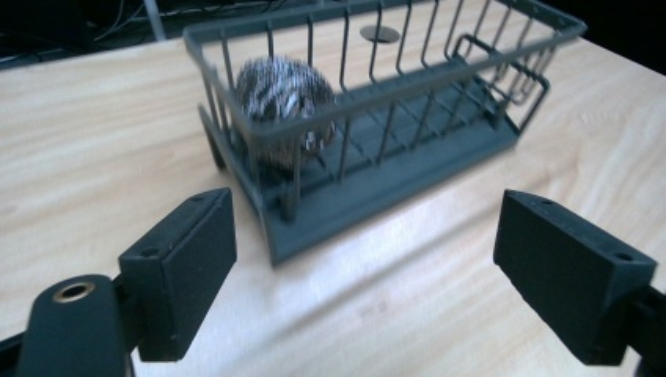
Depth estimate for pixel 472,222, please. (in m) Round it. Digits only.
0.24

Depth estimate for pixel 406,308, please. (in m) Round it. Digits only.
0.19

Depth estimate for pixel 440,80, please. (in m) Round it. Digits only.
0.17

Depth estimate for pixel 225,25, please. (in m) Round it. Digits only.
0.18

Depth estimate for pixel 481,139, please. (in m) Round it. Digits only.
0.27

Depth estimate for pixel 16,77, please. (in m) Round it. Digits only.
0.30

